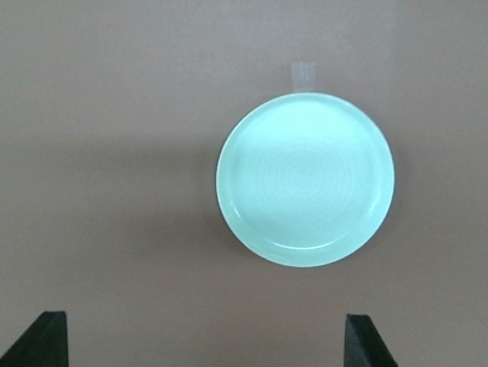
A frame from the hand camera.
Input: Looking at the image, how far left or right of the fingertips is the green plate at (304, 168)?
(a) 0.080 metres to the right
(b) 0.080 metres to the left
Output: (a)
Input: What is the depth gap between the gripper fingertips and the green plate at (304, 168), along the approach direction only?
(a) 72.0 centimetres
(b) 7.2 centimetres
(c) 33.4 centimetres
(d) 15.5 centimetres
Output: (c)
